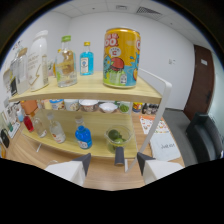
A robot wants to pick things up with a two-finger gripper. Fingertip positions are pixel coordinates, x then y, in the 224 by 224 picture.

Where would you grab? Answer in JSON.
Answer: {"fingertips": [[47, 126], [59, 121]]}

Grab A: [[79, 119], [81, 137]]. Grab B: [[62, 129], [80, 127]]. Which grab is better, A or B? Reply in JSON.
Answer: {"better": "A", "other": "finger_hits_object"}

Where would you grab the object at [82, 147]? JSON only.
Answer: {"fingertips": [[71, 134], [90, 121]]}

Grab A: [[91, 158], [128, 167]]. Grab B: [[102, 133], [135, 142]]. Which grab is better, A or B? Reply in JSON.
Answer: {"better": "B", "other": "off_balance"}

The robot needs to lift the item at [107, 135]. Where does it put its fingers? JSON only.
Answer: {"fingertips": [[100, 141], [134, 142]]}

